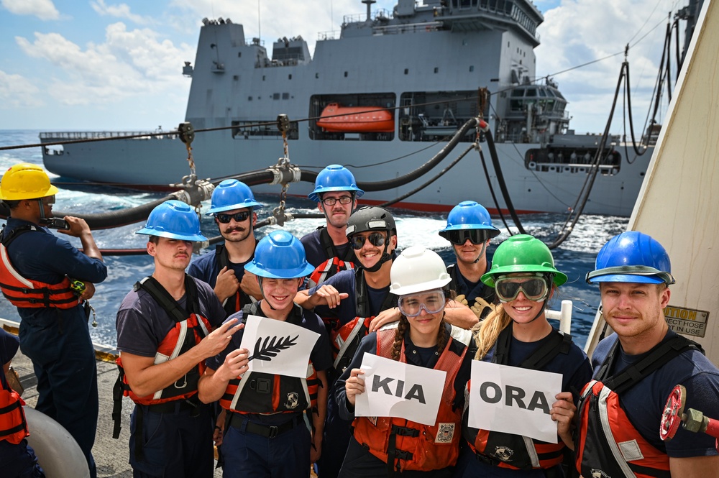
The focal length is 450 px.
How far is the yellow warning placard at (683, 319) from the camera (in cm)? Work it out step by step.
Endpoints: (663, 312), (708, 319)
Real size ≈ 28.8 cm
Size in the image = √((708 − 663)² + (319 − 312)²) = 46 px
Depth = focal length × real size / size in the image = 450 × 28.8 / 46 = 281.7 cm
